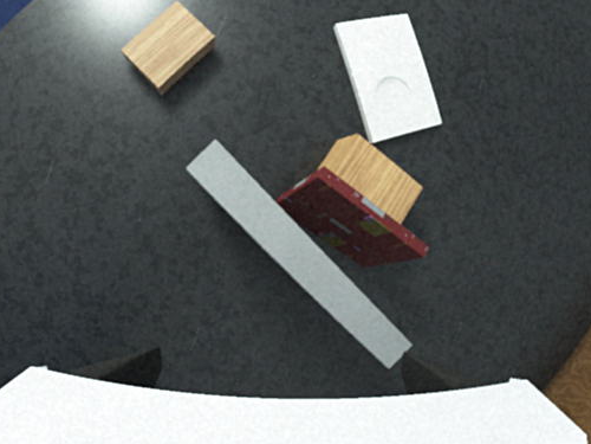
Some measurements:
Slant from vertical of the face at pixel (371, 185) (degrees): 90
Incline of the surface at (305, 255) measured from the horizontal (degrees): 0
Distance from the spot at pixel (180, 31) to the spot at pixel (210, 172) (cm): 15.9
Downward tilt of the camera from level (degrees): 76
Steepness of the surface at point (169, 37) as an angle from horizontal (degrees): 0
